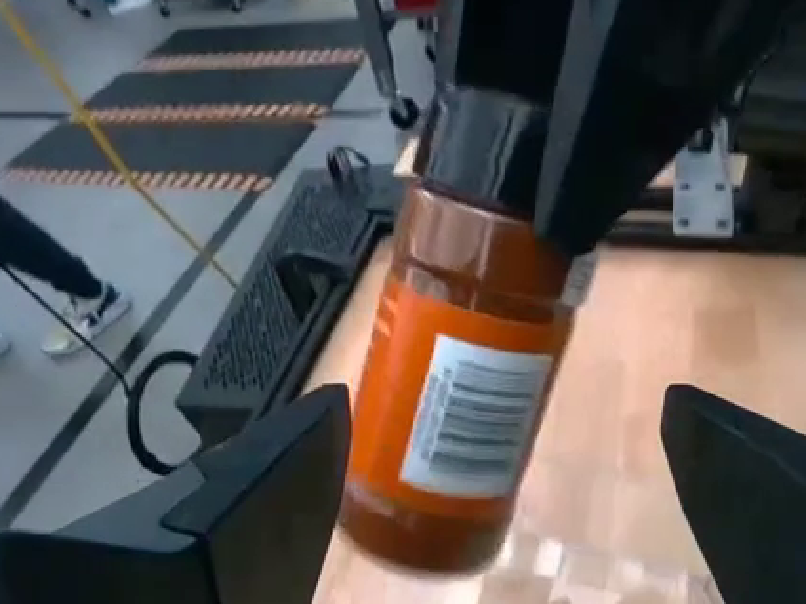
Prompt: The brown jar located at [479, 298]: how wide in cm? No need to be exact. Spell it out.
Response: Four centimetres

